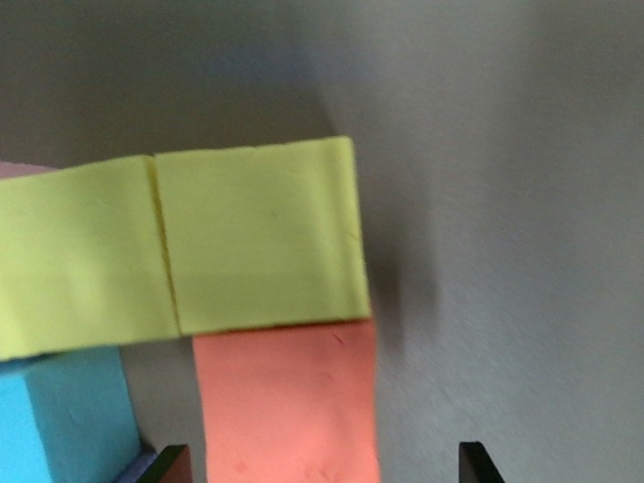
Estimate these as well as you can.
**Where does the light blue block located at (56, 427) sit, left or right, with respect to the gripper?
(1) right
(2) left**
(2) left

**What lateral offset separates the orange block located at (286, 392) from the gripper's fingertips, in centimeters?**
1.3 cm to the left

